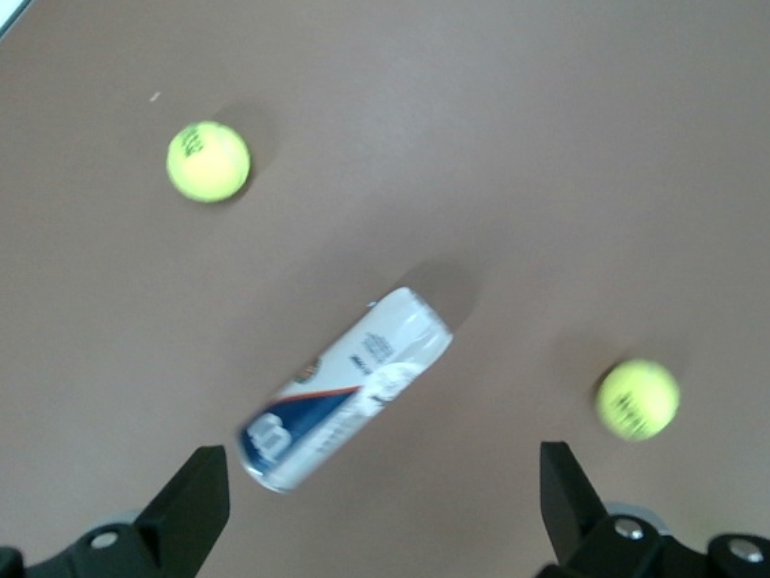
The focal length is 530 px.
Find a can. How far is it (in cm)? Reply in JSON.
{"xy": [335, 396], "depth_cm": 46.6}
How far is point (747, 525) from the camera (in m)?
0.582
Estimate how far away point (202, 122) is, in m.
0.496
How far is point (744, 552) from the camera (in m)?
0.094
